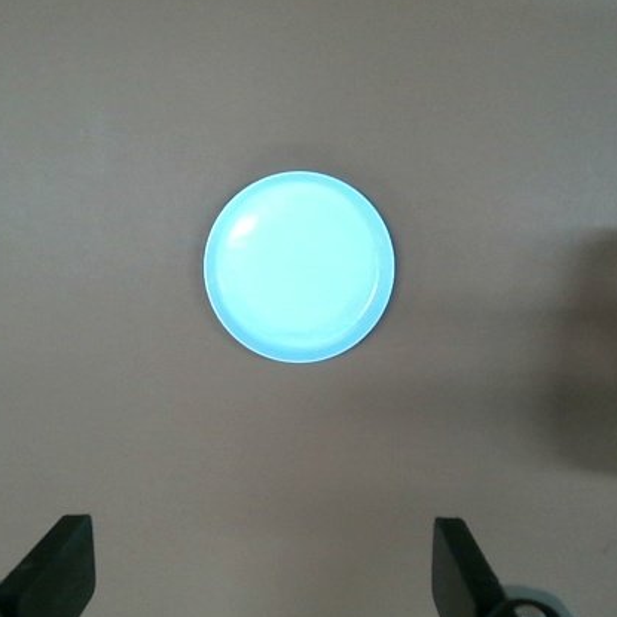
how far is the light blue plate at x=299, y=266 in front of gripper along the direction its pointing
(Unit: m) A rough figure will do. Format: JSON

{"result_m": 0.42}

How far do I shift left or right to line up with the light blue plate at x=299, y=266? (Unit: m) A rough figure will do. Format: JSON Count right as positive.

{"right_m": 0.01}

From the wrist camera's point of view, how high or low is the light blue plate at x=299, y=266 relative to the gripper's aim? (Unit: m) A rough figure will do. Format: JSON Use signs: + is down.

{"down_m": -0.09}

